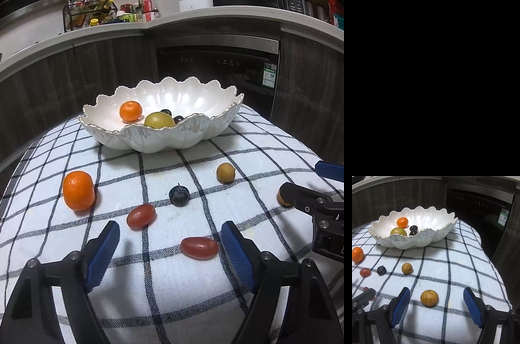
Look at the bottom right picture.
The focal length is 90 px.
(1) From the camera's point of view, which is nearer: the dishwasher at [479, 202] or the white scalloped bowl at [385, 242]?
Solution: The white scalloped bowl
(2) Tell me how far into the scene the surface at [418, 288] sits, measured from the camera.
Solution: 0.159 meters
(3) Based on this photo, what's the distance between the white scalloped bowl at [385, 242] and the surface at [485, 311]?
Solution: 0.222 meters
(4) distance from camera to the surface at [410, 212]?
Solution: 0.370 meters
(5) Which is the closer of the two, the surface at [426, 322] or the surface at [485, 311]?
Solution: The surface at [485, 311]
